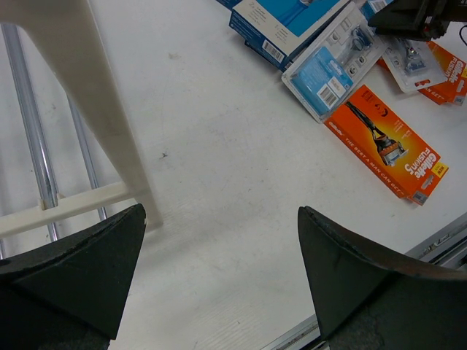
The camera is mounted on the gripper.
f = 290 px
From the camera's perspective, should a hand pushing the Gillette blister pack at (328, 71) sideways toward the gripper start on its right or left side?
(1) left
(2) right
2
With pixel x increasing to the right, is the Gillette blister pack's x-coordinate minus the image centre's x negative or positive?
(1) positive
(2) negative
1
